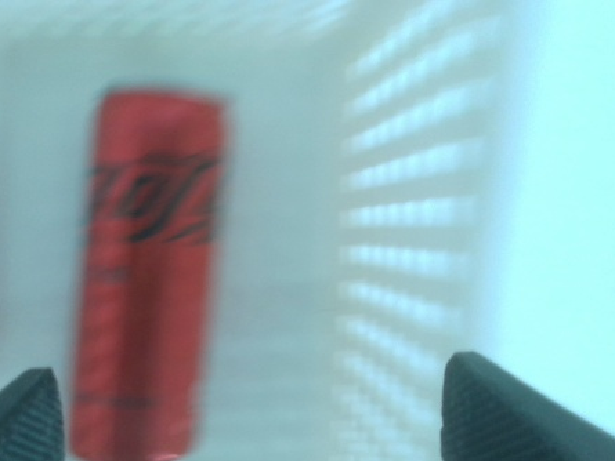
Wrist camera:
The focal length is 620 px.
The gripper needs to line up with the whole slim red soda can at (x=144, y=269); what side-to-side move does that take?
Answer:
Maybe 3.5 cm left.
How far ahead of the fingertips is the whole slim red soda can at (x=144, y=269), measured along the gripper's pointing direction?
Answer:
9.6 cm ahead.
